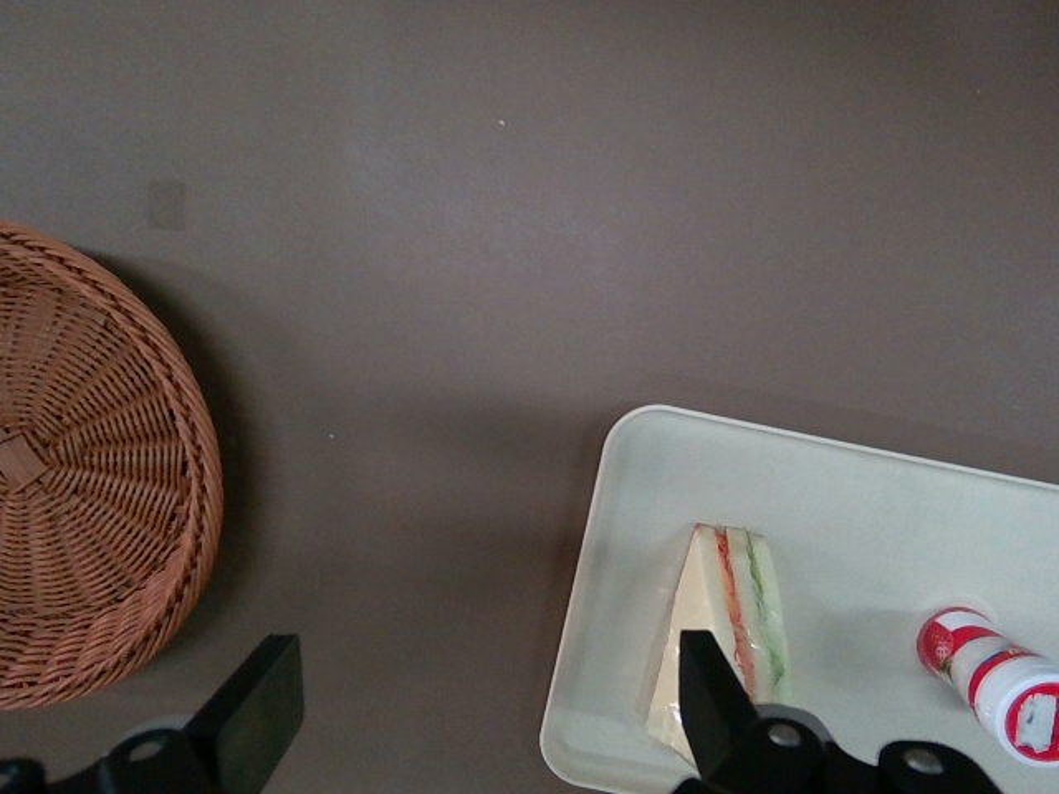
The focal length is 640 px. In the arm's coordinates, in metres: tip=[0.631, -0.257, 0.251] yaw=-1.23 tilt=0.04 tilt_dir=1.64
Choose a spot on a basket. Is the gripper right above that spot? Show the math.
Basket: pixel (83, 530)
Spot straight below the gripper: (527, 428)
Error right in the picture ≈ -0.286 m
Error up in the picture ≈ -0.063 m
Picture right, in the arm's axes = (cos(yaw), sin(yaw)) = (cos(-1.23), sin(-1.23)) = (0.334, -0.942)
Picture up, in the arm's axes = (-sin(yaw), cos(yaw)) = (0.942, 0.334)
Move = error right × picture right + error up × picture up = -0.286 × (0.334, -0.942) + (-0.063) × (0.942, 0.334) = (-0.155, 0.248) m
New position = tip + move = (0.631, -0.257) + (-0.155, 0.248) = (0.476, -0.009) m
Distance to move = √((-0.155)² + 0.248²) = 0.292 m
Lined up (within 0.02 m)? 0.292 ≥ 0.02, so no
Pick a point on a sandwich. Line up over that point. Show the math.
Sandwich: pixel (737, 629)
Spot straight below the gripper: (527, 428)
Error right in the picture ≈ 0.123 m
Error up in the picture ≈ -0.111 m
Picture right, in the arm's axes = (cos(yaw), sin(yaw)) = (cos(-1.23), sin(-1.23)) = (0.334, -0.942)
Picture up, in the arm's axes = (-sin(yaw), cos(yaw)) = (0.942, 0.334)
Move = error right × picture right + error up × picture up = 0.123 × (0.334, -0.942) + (-0.111) × (0.942, 0.334) = (-0.063, -0.153) m
New position = tip + move = (0.631, -0.257) + (-0.063, -0.153) = (0.568, -0.410) m
Distance to move = √((-0.063)² + (-0.153)²) = 0.165 m
Already lined up (within 0.02 m)? 0.165 ≥ 0.02, so no
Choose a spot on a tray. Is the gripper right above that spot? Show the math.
Tray: pixel (861, 515)
Spot straight below the gripper: (527, 428)
Error right in the picture ≈ 0.213 m
Error up in the picture ≈ -0.058 m
Picture right, in the arm's axes = (cos(yaw), sin(yaw)) = (cos(-1.23), sin(-1.23)) = (0.334, -0.942)
Picture up, in the arm's axes = (-sin(yaw), cos(yaw)) = (0.942, 0.334)
Move = error right × picture right + error up × picture up = 0.213 × (0.334, -0.942) + (-0.058) × (0.942, 0.334) = (0.017, -0.220) m
New position = tip + move = (0.631, -0.257) + (0.017, -0.220) = (0.648, -0.477) m
Distance to move = √(0.017² + (-0.220)²) = 0.221 m
Lined up (within 0.02 m)? 0.221 ≥ 0.02, so no
